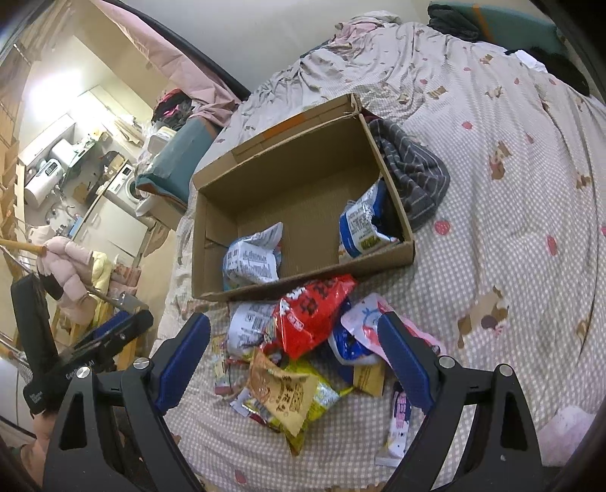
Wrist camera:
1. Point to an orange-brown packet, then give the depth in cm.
[282, 390], 19.2 centimetres
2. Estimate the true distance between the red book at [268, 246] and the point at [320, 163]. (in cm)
The camera can't see the red book from here.
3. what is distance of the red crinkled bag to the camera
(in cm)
About 21.6 centimetres
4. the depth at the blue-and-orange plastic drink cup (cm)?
The camera can't see the blue-and-orange plastic drink cup from here.
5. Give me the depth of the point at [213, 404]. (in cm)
About 28.0 centimetres
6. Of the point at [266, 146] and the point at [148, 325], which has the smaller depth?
The point at [148, 325]
